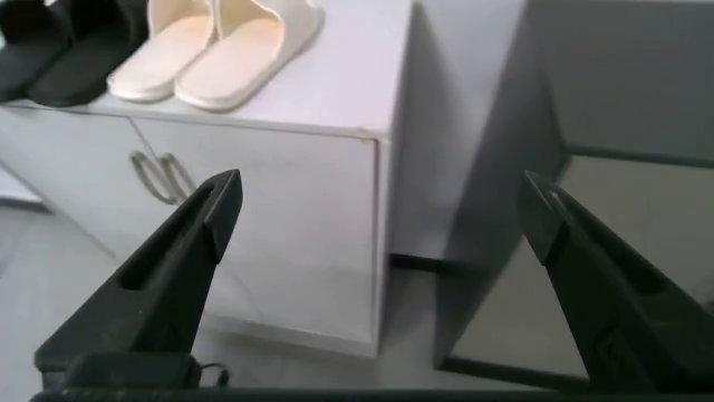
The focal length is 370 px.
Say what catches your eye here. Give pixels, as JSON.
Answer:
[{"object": "cream slippers", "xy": [218, 45]}]

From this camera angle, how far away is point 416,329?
0.889m

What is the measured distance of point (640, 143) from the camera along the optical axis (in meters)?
0.308

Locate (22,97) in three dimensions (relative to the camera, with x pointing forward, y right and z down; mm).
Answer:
(358, -328, -102)

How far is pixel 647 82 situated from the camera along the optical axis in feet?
1.150

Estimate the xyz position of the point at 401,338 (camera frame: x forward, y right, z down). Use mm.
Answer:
(880, 112, 334)

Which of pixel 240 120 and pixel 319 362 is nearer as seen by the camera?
pixel 240 120

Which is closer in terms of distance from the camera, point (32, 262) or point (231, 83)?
point (231, 83)

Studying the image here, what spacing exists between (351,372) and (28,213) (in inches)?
41.45

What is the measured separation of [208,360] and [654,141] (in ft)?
3.043

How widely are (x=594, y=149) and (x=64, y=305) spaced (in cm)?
119.8

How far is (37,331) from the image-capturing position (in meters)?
0.918

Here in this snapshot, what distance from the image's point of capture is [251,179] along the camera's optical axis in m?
0.406

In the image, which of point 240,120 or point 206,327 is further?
point 206,327

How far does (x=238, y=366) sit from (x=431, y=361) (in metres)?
0.455

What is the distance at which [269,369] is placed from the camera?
854 millimetres

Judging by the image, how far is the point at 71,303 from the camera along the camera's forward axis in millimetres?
947

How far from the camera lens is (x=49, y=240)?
40.56 inches
